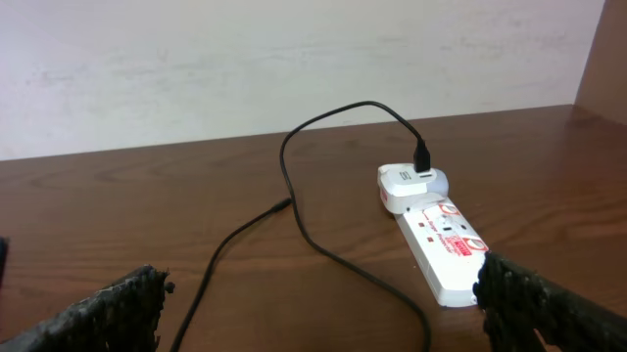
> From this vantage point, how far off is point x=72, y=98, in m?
0.563
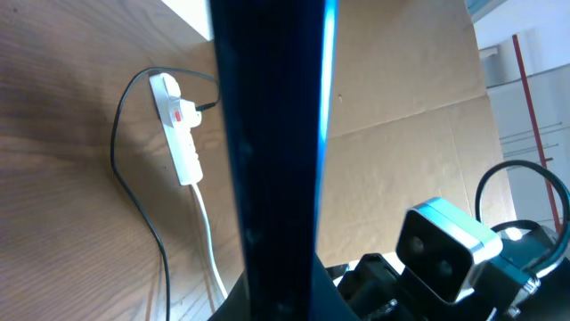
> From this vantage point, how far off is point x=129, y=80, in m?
0.460
